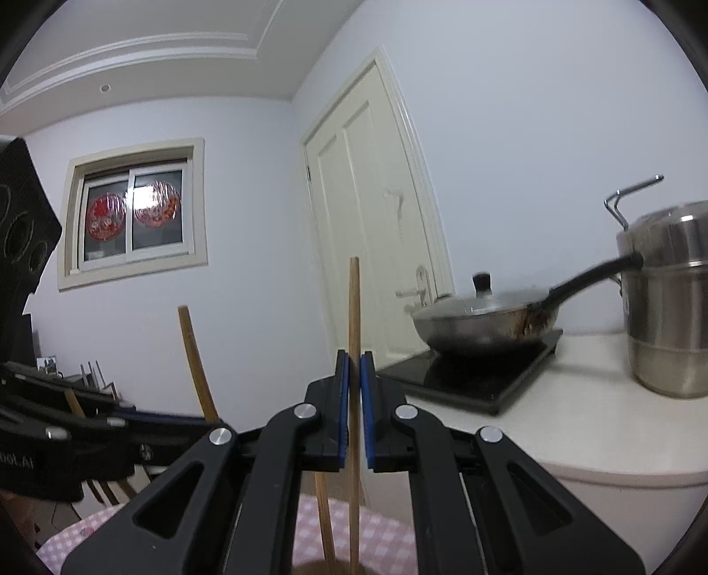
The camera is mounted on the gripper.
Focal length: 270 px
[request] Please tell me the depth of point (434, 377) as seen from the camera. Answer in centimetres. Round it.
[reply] 45 cm
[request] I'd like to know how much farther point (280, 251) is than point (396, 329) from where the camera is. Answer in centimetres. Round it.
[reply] 47 cm
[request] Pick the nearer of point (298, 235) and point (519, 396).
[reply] point (519, 396)
